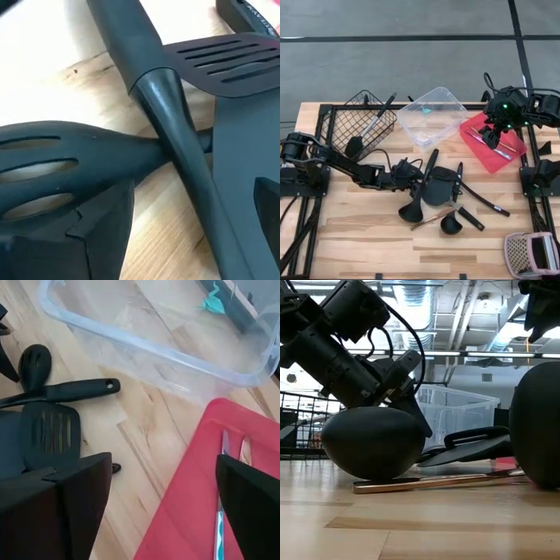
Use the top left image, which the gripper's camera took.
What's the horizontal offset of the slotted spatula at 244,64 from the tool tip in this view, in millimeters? Right 31 mm
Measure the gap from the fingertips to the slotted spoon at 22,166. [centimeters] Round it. 7 cm
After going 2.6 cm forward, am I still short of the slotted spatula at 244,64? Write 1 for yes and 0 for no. 1
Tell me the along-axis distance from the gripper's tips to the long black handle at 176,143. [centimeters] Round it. 2 cm
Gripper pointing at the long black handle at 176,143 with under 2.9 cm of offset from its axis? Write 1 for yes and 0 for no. 1
